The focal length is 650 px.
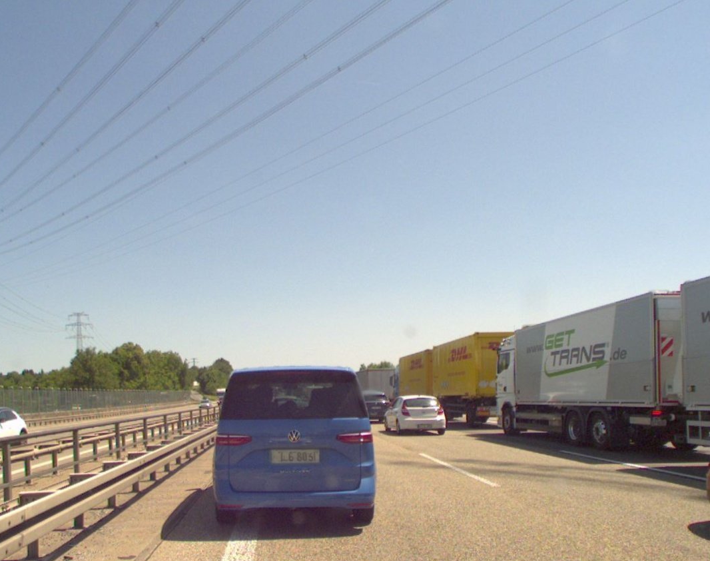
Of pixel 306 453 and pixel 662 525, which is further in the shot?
pixel 662 525

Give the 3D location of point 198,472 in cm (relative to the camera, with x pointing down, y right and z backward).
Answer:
(360, -302, -1172)

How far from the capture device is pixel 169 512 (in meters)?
7.55

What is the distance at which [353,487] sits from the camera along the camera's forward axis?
6914 mm

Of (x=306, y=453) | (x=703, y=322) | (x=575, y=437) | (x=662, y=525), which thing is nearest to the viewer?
(x=306, y=453)

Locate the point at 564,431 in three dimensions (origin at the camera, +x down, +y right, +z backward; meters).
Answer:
(4.35, 5.94, -19.05)

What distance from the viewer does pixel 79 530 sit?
6.31 metres

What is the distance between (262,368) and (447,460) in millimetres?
8406

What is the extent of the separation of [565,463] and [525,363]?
8.12 metres

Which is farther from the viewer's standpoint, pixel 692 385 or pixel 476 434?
pixel 476 434

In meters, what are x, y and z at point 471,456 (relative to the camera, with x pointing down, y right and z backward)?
(4.17, 2.72, -15.37)

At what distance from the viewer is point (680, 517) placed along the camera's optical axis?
310 inches

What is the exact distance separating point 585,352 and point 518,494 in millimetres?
9229

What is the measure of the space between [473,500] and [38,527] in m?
6.17

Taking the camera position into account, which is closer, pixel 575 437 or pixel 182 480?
pixel 182 480

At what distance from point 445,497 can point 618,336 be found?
885 centimetres

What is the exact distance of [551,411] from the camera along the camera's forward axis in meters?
21.6

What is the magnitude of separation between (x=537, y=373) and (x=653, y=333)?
632 cm

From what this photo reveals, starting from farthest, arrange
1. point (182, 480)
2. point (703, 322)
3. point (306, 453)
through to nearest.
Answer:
point (703, 322)
point (182, 480)
point (306, 453)

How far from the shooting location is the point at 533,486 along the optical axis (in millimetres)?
10472

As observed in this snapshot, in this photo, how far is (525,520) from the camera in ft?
24.9

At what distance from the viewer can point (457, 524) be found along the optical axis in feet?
24.0

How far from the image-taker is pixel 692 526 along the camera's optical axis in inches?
287
